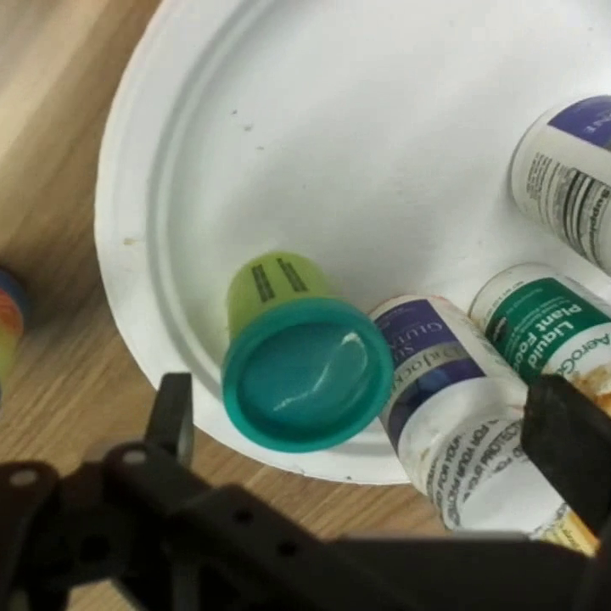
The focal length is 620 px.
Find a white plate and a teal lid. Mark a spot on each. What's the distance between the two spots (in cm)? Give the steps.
White plate: at (322, 120), depth ≈ 19.7 cm
Teal lid: at (306, 367), depth ≈ 17.3 cm
Offset in the image plane ≈ 7.7 cm
Depth offset = 19.7 − 17.3 = 2.4 cm
Total distance = √(offset in the image plane² + depth offset²) = √(7.7² + 2.4²) = 8.1 cm
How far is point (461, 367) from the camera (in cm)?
19.4
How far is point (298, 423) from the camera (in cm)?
18.0
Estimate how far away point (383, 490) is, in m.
0.286
